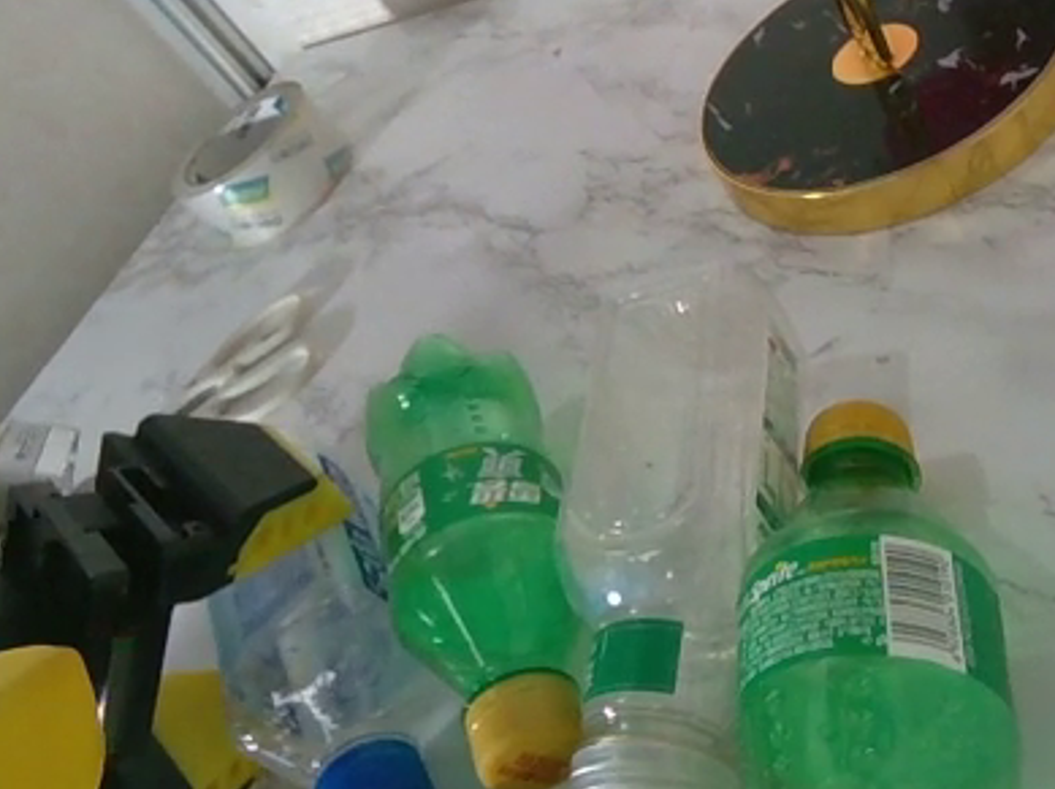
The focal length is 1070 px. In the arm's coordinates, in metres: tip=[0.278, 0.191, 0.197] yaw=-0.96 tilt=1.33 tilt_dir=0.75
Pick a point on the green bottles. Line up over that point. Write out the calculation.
Green bottles: at (874, 725)
Spot straight below the gripper: below the picture
Offset right in the picture ~ -0.013 m
Offset up in the picture ~ 0.058 m
Picture right, in the arm's axes = (cos(yaw), sin(yaw)) = (cos(-0.96), sin(-0.96)) = (0.574, -0.819)
Picture up, in the arm's axes = (-sin(yaw), cos(yaw)) = (0.819, 0.574)
Move = offset right * picture right + offset up * picture up = -0.013 * (0.574, -0.819) + 0.058 * (0.819, 0.574) = (0.040, 0.044) m
Goal = tip + move = (0.278, 0.191) + (0.040, 0.044) = (0.318, 0.235) m
Distance to move = sqrt(0.040**2 + 0.044**2) = 0.059 m
Already lined up (within 0.02 m)? 0.059 >= 0.02, so no
